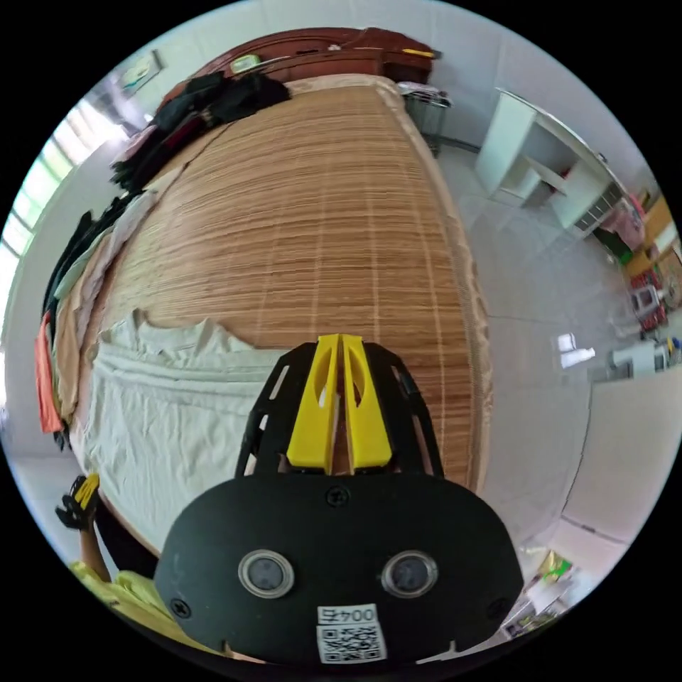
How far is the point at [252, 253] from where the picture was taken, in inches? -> 9.6
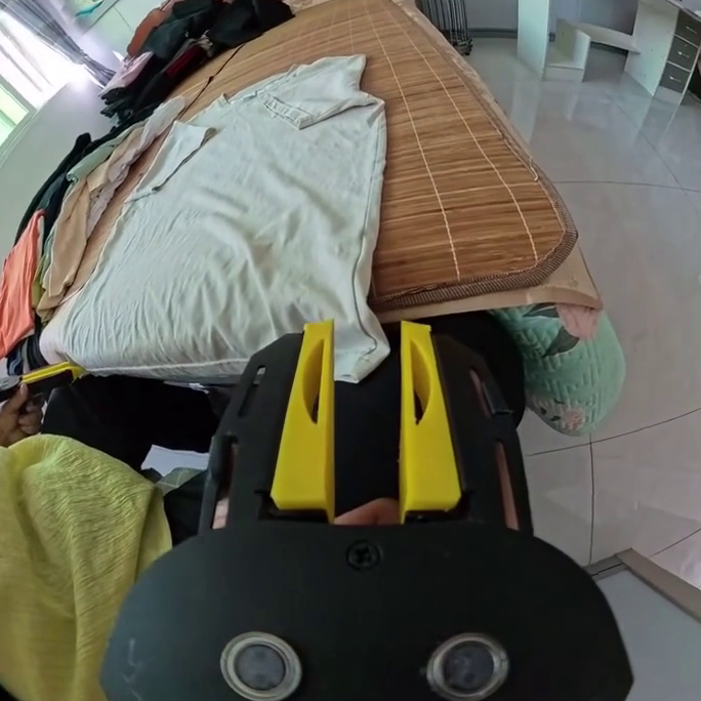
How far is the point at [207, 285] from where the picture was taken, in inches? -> 11.3
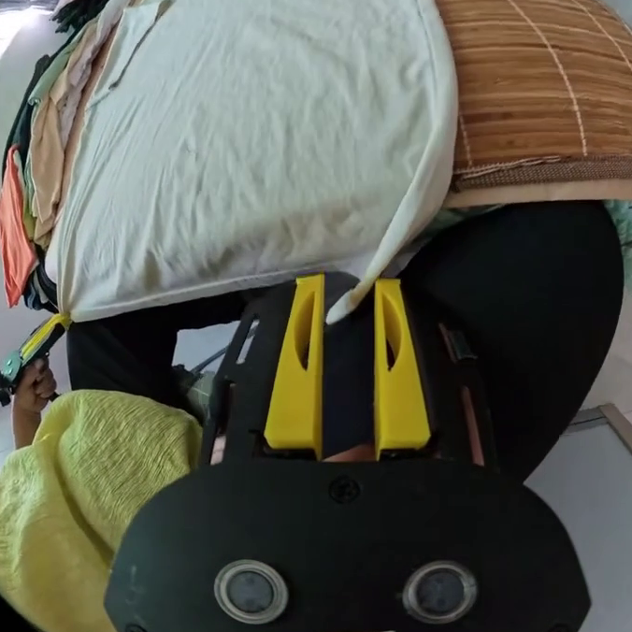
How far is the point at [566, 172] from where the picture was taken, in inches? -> 3.2
